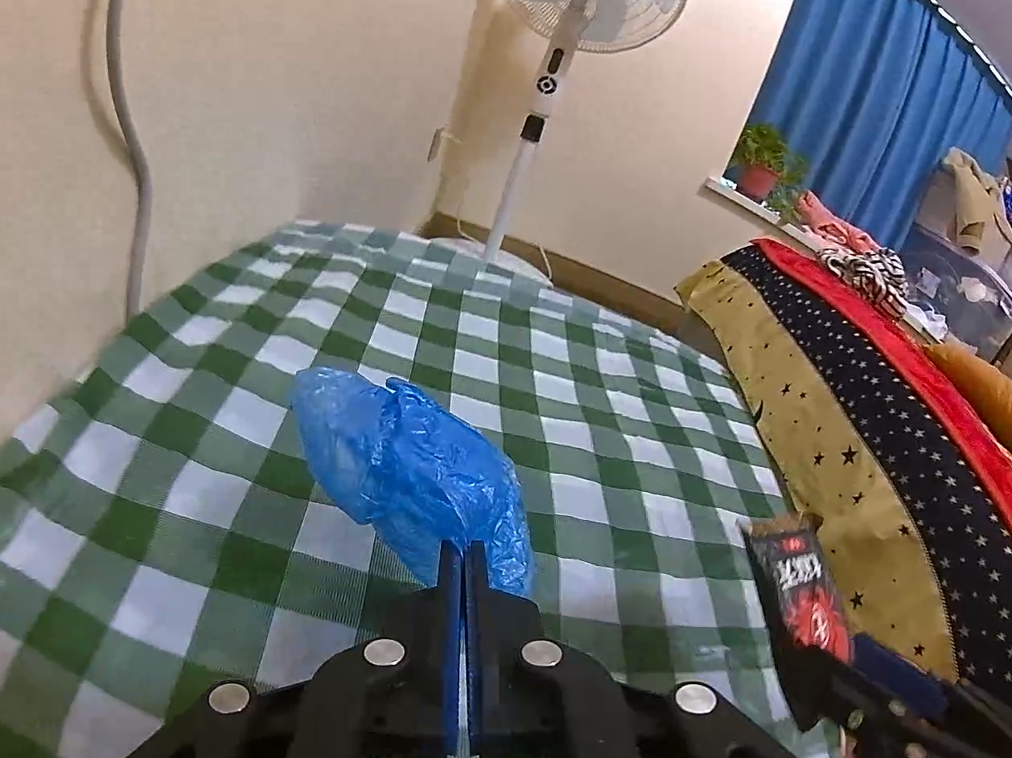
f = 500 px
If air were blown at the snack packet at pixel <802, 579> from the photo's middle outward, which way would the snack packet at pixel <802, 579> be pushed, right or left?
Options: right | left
right
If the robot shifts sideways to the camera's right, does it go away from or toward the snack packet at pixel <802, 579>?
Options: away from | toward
toward
